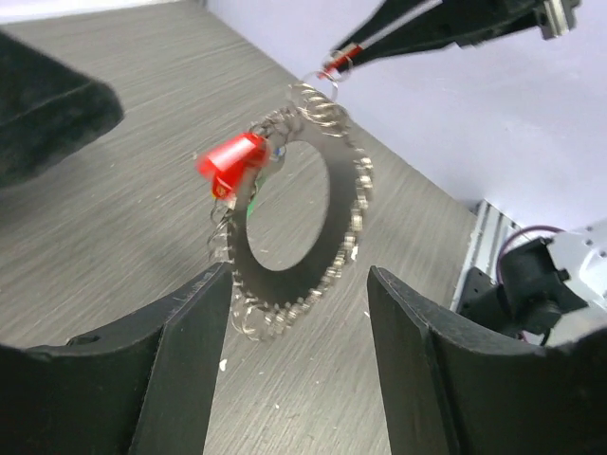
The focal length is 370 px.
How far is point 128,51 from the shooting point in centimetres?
56.0

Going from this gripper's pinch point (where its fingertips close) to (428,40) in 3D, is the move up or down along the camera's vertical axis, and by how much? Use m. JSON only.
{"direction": "up", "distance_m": 0.121}

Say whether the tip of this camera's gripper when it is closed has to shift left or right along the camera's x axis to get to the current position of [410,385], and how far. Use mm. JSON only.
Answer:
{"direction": "right", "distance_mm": 28}

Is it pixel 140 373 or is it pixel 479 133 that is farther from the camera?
pixel 479 133

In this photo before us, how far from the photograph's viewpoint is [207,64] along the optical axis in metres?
0.624

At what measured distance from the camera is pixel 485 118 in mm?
646

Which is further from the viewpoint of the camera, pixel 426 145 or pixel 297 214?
pixel 426 145

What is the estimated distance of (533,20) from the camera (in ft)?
0.624

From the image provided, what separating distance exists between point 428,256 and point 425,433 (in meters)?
0.508

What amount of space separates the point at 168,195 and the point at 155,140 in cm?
9.2

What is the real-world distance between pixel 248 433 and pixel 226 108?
451 mm

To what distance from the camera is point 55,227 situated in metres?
0.357

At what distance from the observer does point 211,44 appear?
0.670m

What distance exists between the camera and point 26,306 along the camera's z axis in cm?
30.7

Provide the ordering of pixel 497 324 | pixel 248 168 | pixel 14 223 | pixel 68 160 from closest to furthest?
1. pixel 248 168
2. pixel 14 223
3. pixel 68 160
4. pixel 497 324

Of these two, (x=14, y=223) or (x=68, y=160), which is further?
(x=68, y=160)

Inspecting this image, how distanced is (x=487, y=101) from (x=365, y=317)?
44.2cm

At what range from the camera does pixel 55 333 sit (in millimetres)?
305

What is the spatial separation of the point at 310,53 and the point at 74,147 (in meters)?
0.538

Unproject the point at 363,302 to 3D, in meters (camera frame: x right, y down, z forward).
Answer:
(0.074, 0.090, 0.456)

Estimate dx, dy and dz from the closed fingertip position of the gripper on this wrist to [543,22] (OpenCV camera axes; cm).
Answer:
(11.3, -11.2, 2.0)

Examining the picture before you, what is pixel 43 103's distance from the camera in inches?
11.10

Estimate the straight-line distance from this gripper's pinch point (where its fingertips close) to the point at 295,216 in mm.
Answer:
349

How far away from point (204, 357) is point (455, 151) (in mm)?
698

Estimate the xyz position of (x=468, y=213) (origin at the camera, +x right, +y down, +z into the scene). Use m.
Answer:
(0.304, -0.028, 0.683)

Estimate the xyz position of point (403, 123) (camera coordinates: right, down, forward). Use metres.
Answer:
(0.192, -0.203, 0.713)

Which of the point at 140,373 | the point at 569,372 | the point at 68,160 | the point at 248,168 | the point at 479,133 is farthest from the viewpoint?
the point at 479,133
